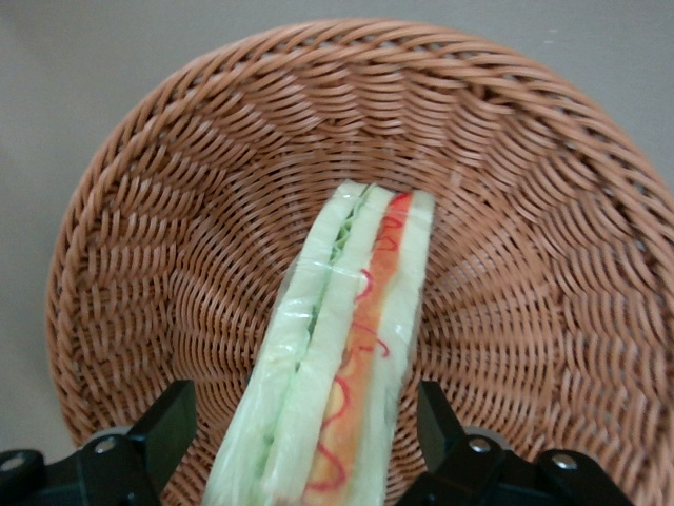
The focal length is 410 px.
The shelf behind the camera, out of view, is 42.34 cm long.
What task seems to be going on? Picking up or placing a wrapped sandwich
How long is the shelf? 42.34 cm
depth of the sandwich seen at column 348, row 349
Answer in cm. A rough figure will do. 14 cm
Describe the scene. A round brown woven basket sits on a plain grey surface, seen from above. Inside it is a clear-wrapped sandwich with pale bread, a green layer and an orange-red filling with red squiggles. Two black gripper fingers reach in from the bottom edge.
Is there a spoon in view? No, there isn't.
